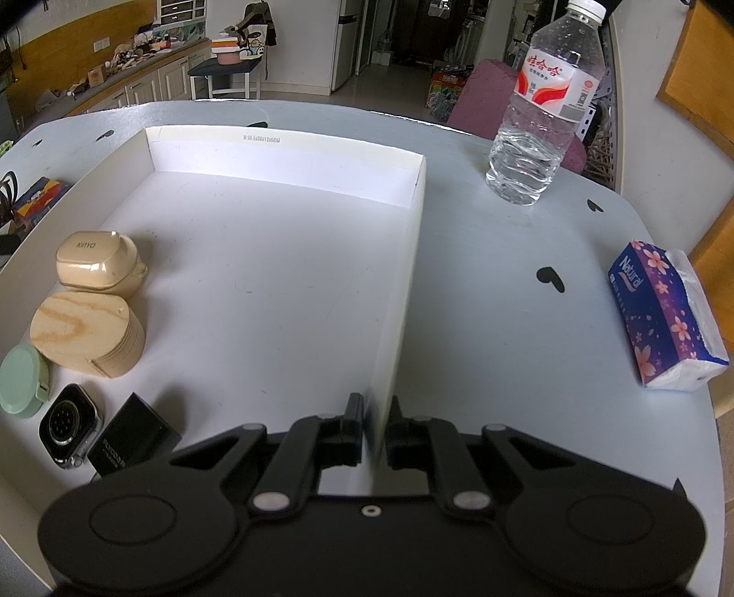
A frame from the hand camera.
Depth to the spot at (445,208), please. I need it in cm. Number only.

27.4

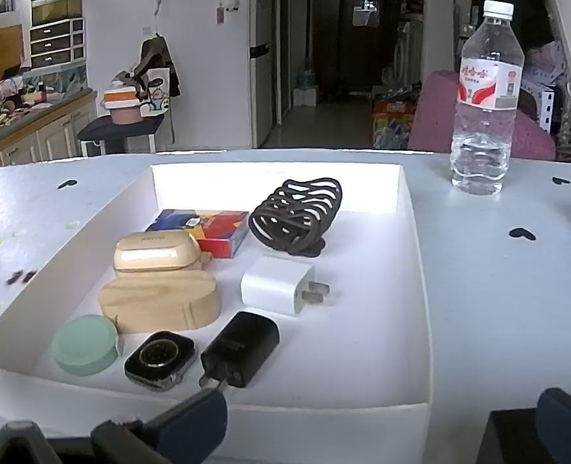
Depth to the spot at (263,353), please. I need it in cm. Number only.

27.9

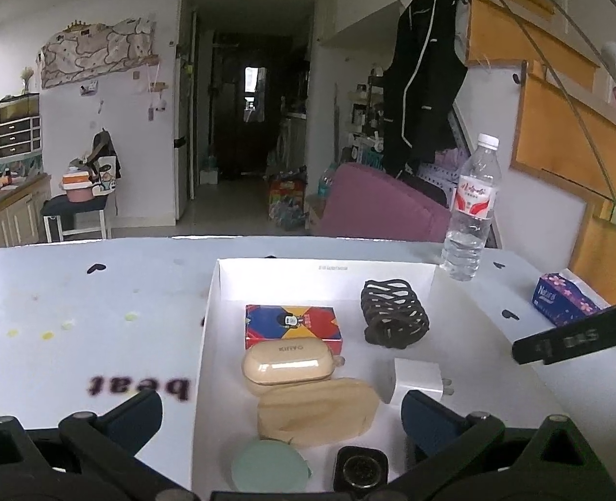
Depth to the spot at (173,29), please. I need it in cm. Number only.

212.4

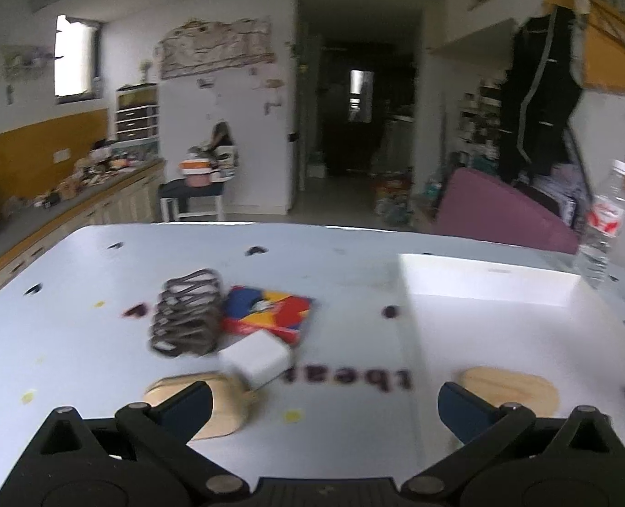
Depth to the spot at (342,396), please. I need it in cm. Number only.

24.7

